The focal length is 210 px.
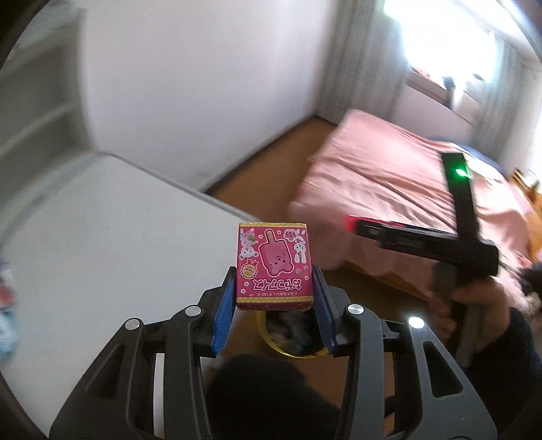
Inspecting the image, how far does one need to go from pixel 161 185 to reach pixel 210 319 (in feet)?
0.767

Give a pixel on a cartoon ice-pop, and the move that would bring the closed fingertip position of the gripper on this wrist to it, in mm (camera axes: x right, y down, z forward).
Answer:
(273, 265), offset (1, -9, -14)

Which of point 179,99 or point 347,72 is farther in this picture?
point 347,72

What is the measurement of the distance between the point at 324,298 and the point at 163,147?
33.22 inches

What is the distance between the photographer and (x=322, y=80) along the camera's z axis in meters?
2.103

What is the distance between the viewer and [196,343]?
0.062 meters

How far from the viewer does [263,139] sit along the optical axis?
1.545 metres

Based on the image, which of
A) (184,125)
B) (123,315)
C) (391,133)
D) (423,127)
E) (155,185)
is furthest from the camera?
(423,127)

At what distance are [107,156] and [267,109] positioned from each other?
1.311 metres

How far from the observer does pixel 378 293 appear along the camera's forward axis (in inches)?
34.56

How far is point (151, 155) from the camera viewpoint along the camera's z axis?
0.680 m

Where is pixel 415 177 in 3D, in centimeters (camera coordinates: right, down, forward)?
(83.1, -24.6, 97.3)

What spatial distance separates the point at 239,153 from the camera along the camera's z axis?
51.61 inches

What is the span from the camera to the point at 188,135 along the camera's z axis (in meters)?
0.819

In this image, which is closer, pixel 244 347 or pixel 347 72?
pixel 244 347

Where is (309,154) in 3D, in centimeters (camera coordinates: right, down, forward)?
(34.1, -59.6, 181.5)

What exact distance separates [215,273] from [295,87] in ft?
6.304

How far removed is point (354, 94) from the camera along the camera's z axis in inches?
86.19
